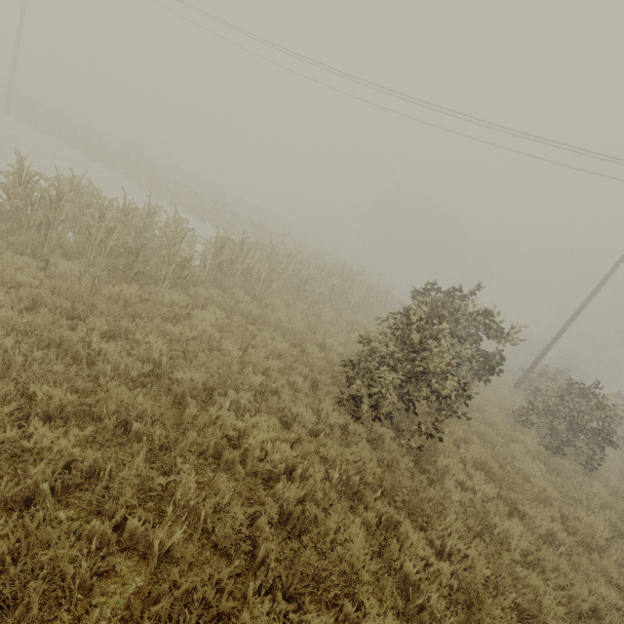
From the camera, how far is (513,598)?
4.05 metres

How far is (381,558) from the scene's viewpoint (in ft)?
13.5

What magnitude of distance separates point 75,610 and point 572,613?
6525 millimetres

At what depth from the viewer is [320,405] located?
6.59 meters

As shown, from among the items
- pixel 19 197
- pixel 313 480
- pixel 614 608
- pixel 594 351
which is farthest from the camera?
pixel 594 351

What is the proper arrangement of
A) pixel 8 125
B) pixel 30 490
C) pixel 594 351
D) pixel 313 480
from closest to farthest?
pixel 30 490 < pixel 313 480 < pixel 8 125 < pixel 594 351

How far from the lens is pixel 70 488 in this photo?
3072 millimetres

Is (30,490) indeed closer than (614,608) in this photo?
Yes

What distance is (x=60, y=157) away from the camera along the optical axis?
72.1 feet

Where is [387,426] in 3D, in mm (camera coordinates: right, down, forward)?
(1703, 2582, 7031)

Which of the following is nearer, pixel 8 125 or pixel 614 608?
pixel 614 608

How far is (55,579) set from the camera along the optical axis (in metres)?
2.38

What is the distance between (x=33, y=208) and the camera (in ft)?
21.1

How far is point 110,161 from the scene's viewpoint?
24172 mm

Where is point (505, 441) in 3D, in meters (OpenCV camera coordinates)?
(5.86, 3.91, 9.45)

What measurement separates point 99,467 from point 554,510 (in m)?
9.20

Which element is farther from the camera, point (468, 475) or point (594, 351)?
point (594, 351)

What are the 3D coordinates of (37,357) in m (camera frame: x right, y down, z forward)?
(-3.53, 0.58, 4.02)
